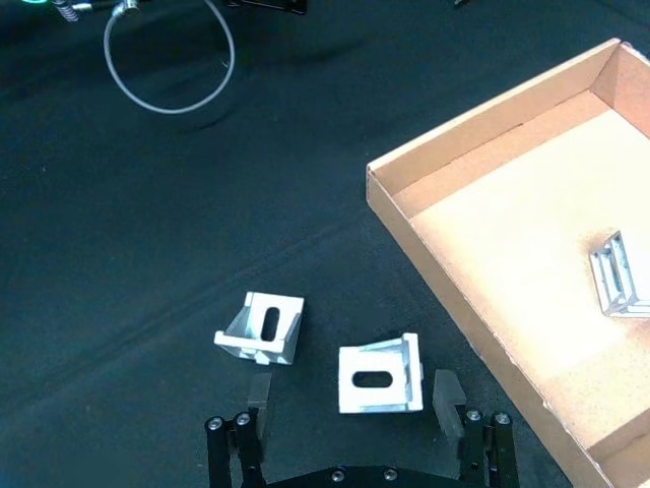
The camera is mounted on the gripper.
Is point column 129, row 286 more than 6 inches from where the picture was taken? Return JSON. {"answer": true}
How much distance separates the camera from point column 261, row 421? Measure in inches. A rough figure will do. Return JSON. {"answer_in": 5}
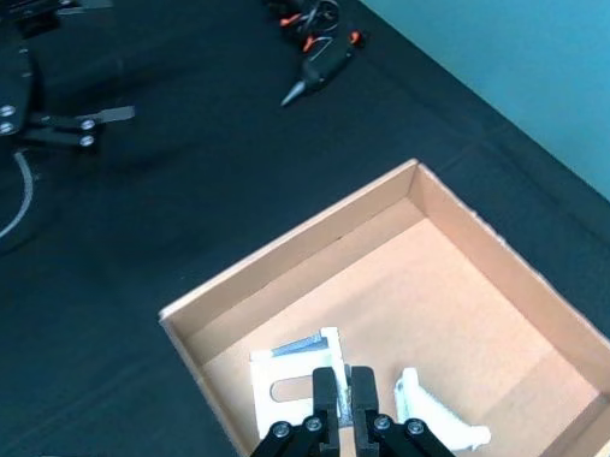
Is point column 189, row 433 more than 8 inches from where the picture was taken? Return JSON. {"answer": true}
How much distance separates the camera from point column 305, row 263? Measure in inches. A rough figure will do. Return JSON. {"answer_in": 13}
